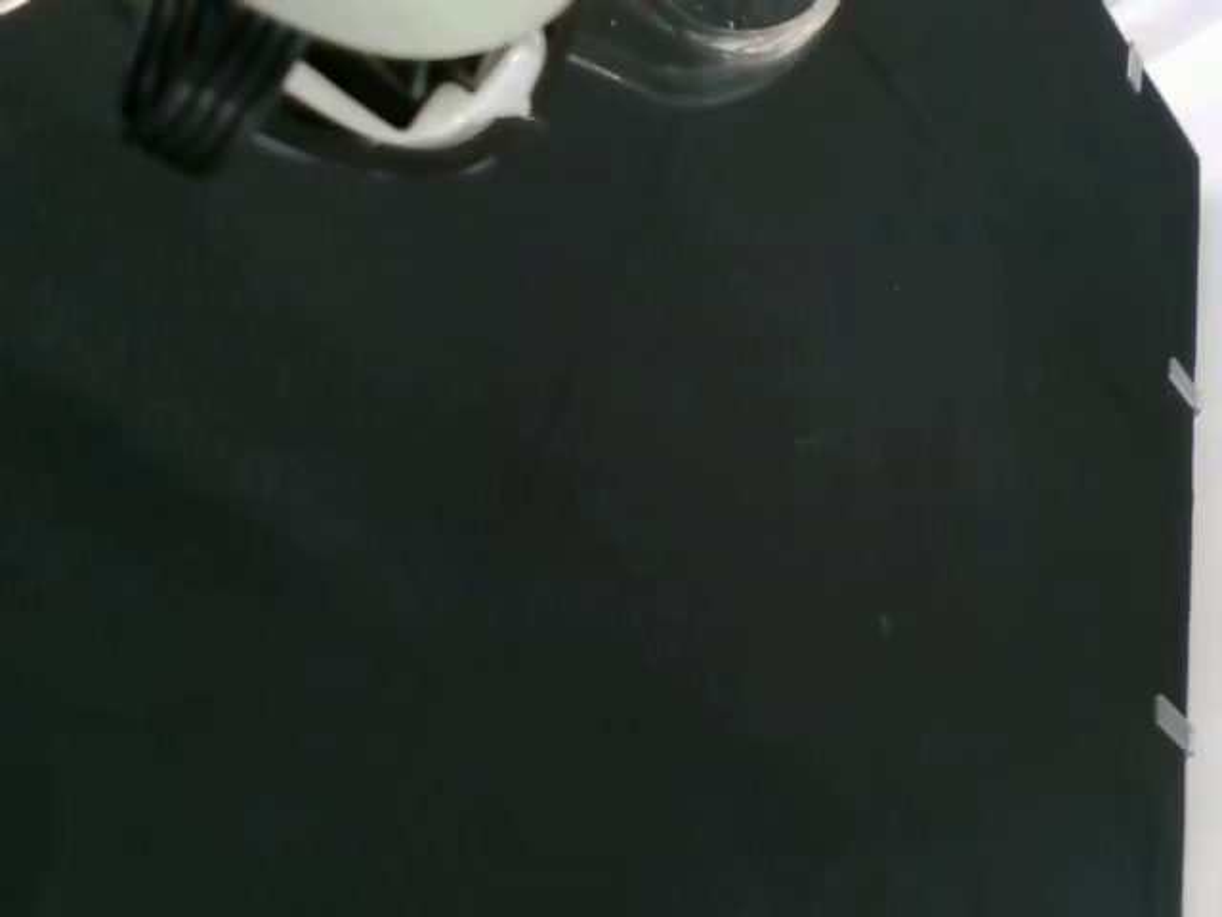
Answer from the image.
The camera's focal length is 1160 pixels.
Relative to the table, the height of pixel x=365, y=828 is 0 cm.
